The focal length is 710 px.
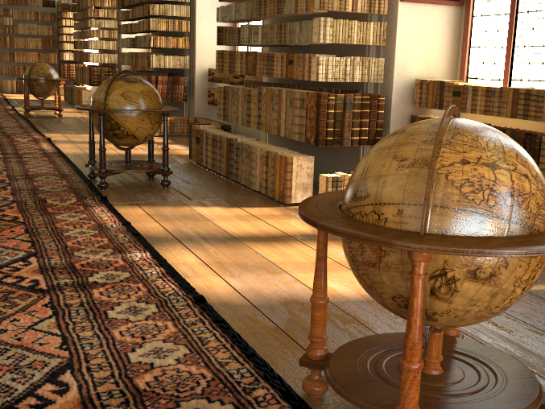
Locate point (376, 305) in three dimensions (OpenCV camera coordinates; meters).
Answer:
(0.71, 0.69, 4.86)

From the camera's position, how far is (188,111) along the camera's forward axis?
1595 centimetres

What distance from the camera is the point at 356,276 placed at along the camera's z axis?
307 cm

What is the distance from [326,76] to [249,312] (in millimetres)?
4019

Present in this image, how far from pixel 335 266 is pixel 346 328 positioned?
138 cm

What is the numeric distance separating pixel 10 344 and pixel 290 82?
24.4 feet

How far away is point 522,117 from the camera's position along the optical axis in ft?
22.1

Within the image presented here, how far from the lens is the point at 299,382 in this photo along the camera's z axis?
3630mm

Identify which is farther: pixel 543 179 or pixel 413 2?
pixel 413 2

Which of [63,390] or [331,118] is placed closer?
[63,390]

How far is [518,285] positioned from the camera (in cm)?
279

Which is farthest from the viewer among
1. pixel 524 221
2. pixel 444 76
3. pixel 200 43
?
pixel 200 43

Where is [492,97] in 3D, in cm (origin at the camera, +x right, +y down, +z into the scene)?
(219, -107, 709)

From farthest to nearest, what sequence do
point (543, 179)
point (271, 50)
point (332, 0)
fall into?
point (271, 50)
point (332, 0)
point (543, 179)

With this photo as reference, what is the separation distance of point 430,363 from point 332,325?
1282 millimetres

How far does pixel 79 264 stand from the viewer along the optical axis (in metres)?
5.51

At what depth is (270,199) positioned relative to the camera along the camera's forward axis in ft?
28.0

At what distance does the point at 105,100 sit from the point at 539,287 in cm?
558

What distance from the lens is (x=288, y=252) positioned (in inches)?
243

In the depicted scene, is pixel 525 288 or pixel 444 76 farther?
pixel 444 76

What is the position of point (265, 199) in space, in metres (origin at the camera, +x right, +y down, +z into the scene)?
(-0.09, -0.06, 8.53)

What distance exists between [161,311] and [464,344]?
193cm

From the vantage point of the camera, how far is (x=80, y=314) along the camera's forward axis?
4431 millimetres
